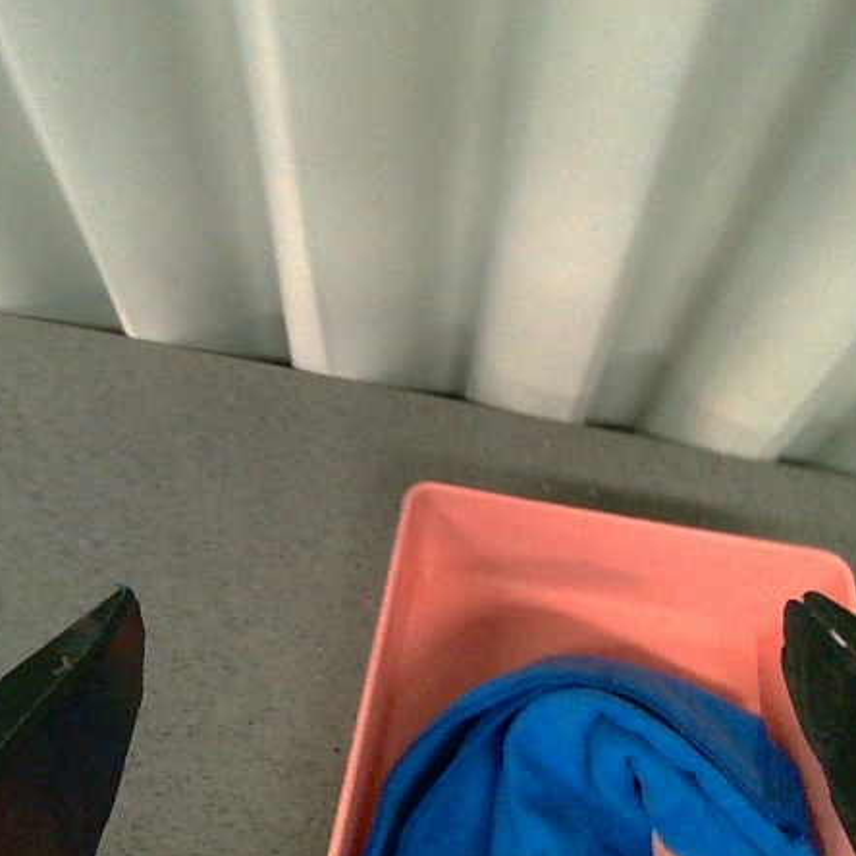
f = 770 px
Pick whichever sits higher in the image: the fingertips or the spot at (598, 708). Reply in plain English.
In the image, the fingertips appear higher than the spot at (598, 708).
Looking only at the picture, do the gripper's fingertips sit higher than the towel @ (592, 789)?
Yes.
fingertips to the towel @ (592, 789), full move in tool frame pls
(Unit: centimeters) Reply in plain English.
The TCP reaches the towel @ (592, 789) after a tool-frame translation of 10 centimetres right, 28 centimetres down and 17 centimetres forward.
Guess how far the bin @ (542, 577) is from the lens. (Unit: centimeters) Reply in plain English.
The bin @ (542, 577) sits 50 centimetres from the camera.
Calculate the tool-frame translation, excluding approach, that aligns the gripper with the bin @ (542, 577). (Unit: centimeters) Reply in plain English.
The sideways and vertical offset from the gripper's axis to the bin @ (542, 577) is 9 centimetres right and 26 centimetres down.
